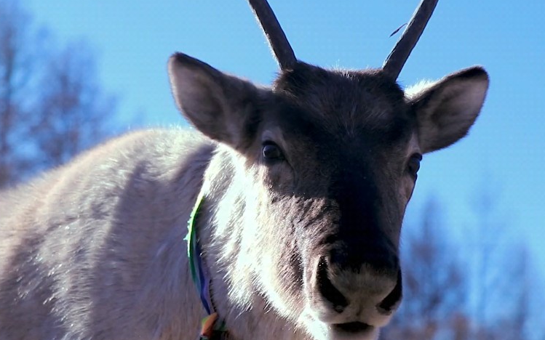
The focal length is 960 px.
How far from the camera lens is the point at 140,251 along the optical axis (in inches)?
192

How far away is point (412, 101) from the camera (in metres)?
4.85

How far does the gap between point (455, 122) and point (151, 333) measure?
1.92 m

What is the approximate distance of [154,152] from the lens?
5.39 metres

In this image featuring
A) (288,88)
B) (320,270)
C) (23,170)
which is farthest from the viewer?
(23,170)

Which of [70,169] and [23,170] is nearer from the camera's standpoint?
[70,169]

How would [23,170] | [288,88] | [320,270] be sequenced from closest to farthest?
[320,270]
[288,88]
[23,170]

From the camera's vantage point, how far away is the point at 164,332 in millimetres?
4585

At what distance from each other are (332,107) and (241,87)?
0.52m

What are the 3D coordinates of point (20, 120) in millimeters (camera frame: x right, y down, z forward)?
(-5547, -1096, 21262)

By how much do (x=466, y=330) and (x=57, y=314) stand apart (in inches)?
983

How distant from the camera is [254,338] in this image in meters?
4.48

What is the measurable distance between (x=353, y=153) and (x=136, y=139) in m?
1.87

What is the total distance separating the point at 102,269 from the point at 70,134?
1614 centimetres

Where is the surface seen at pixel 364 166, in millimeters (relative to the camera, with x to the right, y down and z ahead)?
(396, -14, 4110)

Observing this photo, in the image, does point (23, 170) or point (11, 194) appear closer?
point (11, 194)

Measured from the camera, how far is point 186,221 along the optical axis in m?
4.94

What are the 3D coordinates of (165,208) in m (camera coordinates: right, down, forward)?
(-0.56, 0.20, 5.04)

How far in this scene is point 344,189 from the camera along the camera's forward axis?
397cm

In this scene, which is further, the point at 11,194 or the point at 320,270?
the point at 11,194

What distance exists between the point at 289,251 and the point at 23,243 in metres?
1.76

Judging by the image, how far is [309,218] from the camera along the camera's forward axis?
4.00 meters

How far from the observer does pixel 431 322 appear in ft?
91.2
